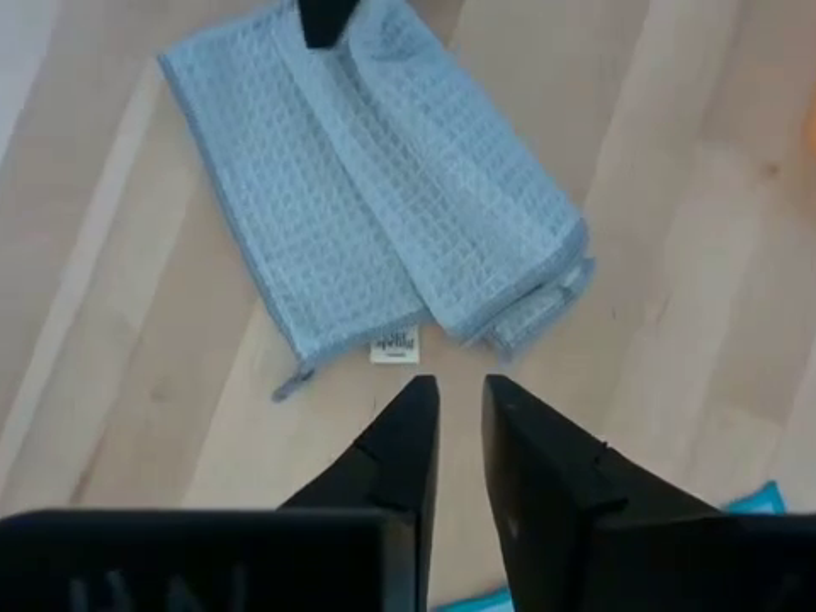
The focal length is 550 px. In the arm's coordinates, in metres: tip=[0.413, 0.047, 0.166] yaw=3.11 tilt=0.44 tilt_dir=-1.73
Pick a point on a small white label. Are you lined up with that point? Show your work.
Small white label: at (395, 347)
Spot straight below the gripper: (409, 379)
Gap right in the image ≈ -0.008 m
Gap up in the image ≈ 0.016 m
Image right, in the arm's axes = (cos(yaw), sin(yaw)) = (cos(3.11), sin(3.11)) = (-1.000, 0.032)
Image up, in the arm's axes = (-sin(yaw), cos(yaw)) = (-0.032, -1.000)
Move = gap right × image right + gap up × image up = -0.008 × (-1.000, 0.032) + 0.016 × (-0.032, -1.000) = (0.007, -0.016) m
Target = tip + move = (0.413, 0.047) + (0.007, -0.016) = (0.420, 0.031) m
Distance to move = √(0.007² + (-0.016)²) = 0.017 m
Lined up (within 0.02 m)? 0.017 < 0.02, so yes
